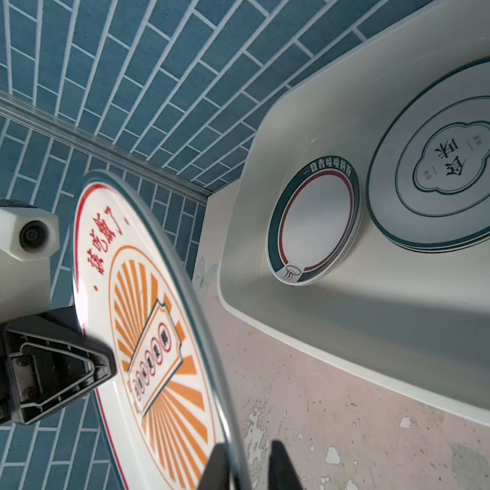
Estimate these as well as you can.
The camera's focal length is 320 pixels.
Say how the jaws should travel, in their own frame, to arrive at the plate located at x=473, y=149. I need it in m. right by 0.231 / up by 0.049 / forward by 0.267
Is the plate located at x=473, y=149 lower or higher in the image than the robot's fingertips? higher
